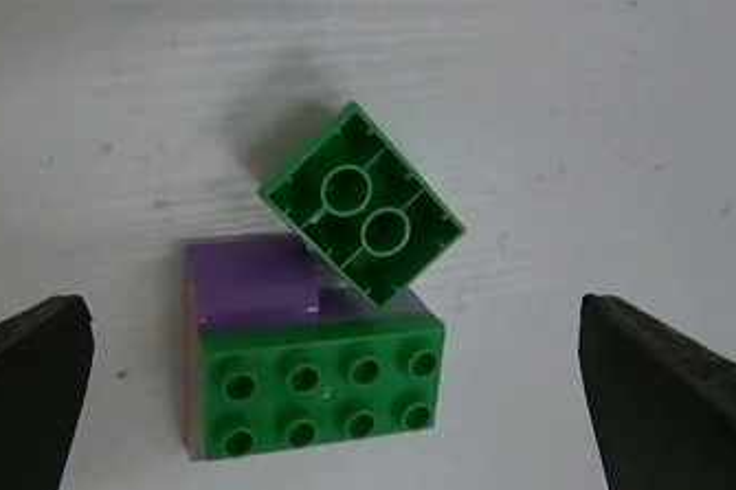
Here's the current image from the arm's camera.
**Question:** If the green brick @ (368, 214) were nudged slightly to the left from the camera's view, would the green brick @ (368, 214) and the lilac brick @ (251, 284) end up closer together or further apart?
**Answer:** closer together

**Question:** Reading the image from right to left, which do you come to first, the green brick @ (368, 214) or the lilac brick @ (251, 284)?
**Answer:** the green brick

